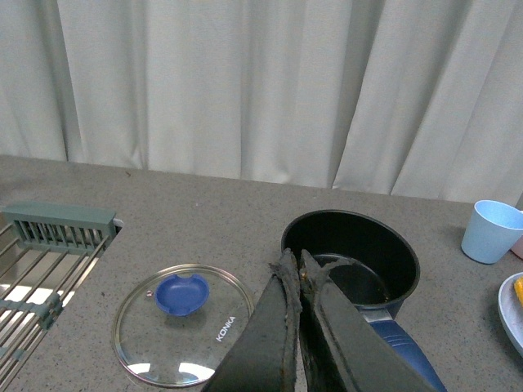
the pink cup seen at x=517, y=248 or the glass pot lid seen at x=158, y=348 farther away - the pink cup
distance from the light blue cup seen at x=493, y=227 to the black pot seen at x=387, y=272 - 187 millimetres
